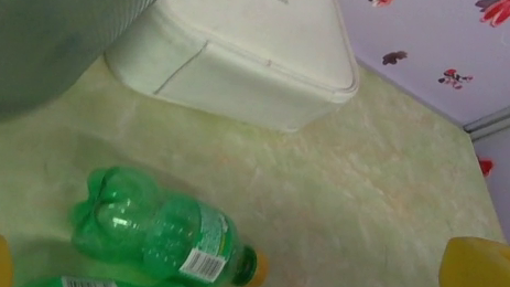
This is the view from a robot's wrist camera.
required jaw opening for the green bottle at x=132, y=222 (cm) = 5.7
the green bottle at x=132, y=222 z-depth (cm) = 26.2
